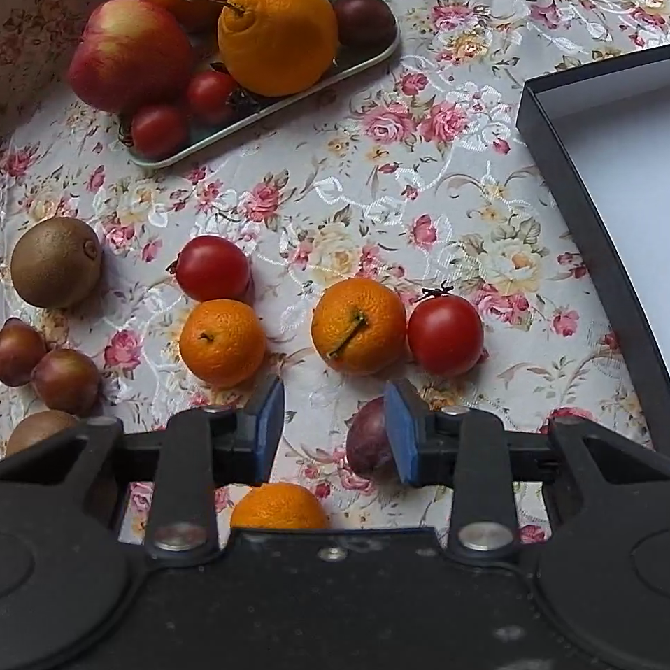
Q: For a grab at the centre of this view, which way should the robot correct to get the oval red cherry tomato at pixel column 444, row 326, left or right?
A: Right
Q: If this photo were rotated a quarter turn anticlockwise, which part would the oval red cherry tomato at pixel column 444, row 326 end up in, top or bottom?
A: Top
